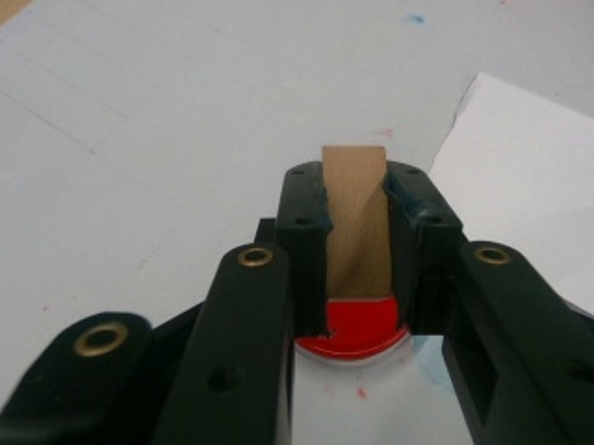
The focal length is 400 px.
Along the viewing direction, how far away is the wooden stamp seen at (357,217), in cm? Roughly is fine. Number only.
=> 10
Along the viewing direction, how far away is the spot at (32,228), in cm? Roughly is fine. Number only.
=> 24
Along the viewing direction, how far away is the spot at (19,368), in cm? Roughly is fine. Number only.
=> 21
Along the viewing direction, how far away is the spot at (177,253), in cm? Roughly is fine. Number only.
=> 22
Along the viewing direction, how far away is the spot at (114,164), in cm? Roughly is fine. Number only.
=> 26
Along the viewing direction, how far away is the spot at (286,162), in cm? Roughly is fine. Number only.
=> 24
